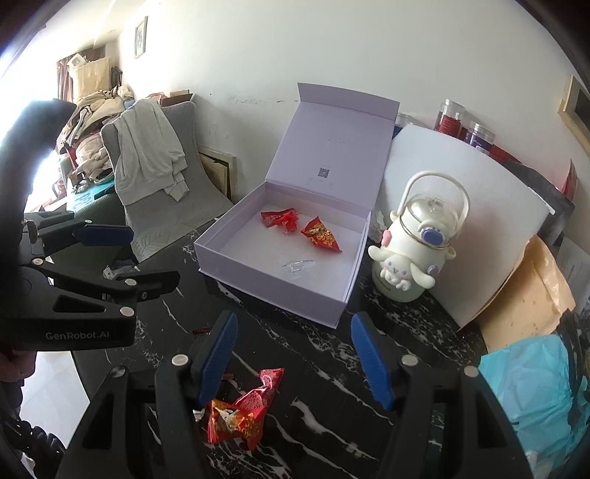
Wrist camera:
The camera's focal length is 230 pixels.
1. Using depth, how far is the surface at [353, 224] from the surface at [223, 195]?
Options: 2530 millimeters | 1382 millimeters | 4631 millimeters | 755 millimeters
755 millimeters
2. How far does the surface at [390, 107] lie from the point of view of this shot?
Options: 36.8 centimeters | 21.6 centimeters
36.8 centimeters
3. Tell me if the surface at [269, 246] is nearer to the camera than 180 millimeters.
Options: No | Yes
No
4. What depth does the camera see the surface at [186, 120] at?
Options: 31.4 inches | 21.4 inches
31.4 inches
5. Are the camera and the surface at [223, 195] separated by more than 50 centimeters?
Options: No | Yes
Yes
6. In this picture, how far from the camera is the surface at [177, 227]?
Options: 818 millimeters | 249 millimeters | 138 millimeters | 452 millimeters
818 millimeters
